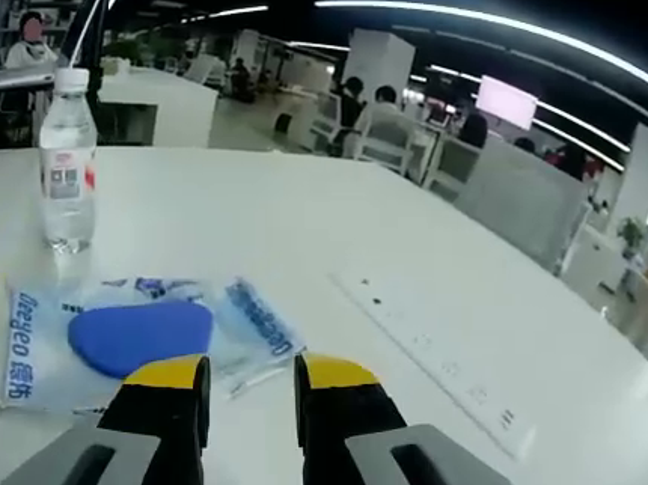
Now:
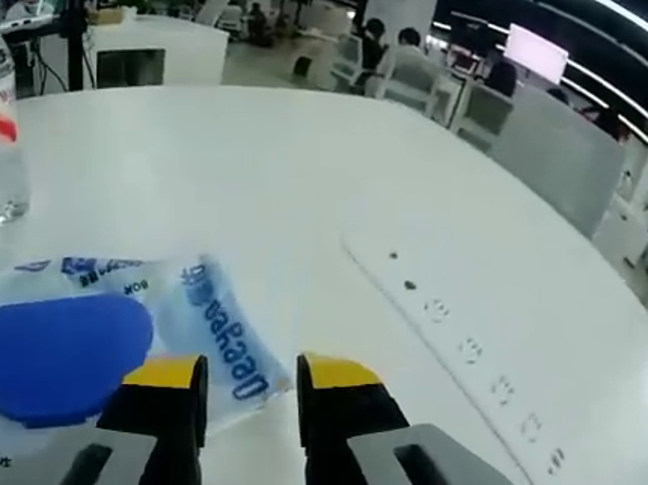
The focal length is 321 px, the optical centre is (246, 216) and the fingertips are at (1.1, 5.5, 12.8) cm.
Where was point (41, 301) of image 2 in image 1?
[124, 306]
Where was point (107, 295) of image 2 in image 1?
[178, 302]
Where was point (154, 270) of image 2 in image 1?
[206, 287]
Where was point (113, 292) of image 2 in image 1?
[181, 301]
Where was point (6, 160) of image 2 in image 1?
[84, 203]
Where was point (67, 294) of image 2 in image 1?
[145, 302]
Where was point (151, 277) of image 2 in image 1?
[206, 292]
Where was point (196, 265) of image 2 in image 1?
[234, 284]
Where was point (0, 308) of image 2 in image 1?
[92, 310]
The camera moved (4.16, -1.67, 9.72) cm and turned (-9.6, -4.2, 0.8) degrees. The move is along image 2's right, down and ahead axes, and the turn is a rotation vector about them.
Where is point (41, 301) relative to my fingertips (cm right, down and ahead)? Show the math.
Match in image 1: (124, 306)
Lens distortion: too large to triangulate
Depth by eye ≈ 15.0 cm
Right of the camera ≈ -11.7 cm
Down from the camera ≈ 4.9 cm
Offset = (right, down, depth) - fingertips = (-11.7, 4.9, 15.0) - (1.1, 5.5, 12.8) = (-12.8, -0.6, 2.2) cm
Is that point where the fingertips would close? no
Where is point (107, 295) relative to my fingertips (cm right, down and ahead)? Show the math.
Match in image 1: (178, 302)
Lens distortion: too large to triangulate
Depth by eye ≈ 16.4 cm
Right of the camera ≈ -7.8 cm
Down from the camera ≈ 4.5 cm
Offset = (right, down, depth) - fingertips = (-7.8, 4.5, 16.4) - (1.1, 5.5, 12.8) = (-8.9, -1.0, 3.6) cm
Is that point where the fingertips would close? no
